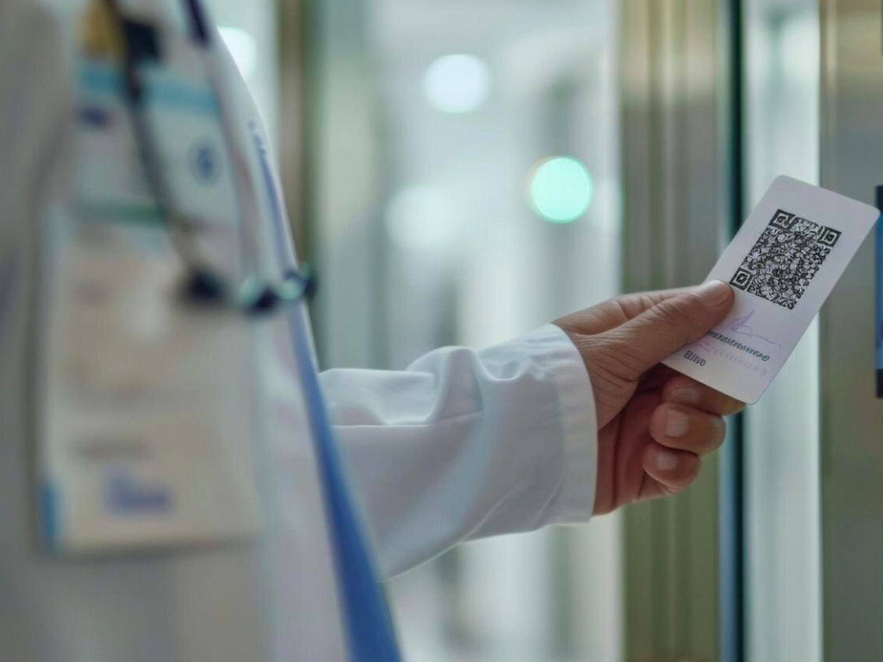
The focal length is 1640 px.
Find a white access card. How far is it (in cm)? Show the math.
Location: (776, 284)
Opposite edges: (712, 388), (831, 192)
Size in the image = √((831 - 712)² + (388 - 192)²) = 229 px
Real size ≈ 8.6 cm
Distance = focal length · real size / size in the image = 1640 · 8.6 / 229 = 61.6 cm
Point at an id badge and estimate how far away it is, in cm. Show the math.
Location: (145, 335)
Opposite edges: (145, 548), (154, 75)
Size in the image = √((154 - 145)² + (548 - 75)²) = 473 px
Real size ≈ 12.6 cm
Distance = focal length · real size / size in the image = 1640 · 12.6 / 473 = 43.7 cm
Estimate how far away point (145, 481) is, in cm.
43.3
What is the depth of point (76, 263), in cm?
43.0
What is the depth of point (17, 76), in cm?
42.4
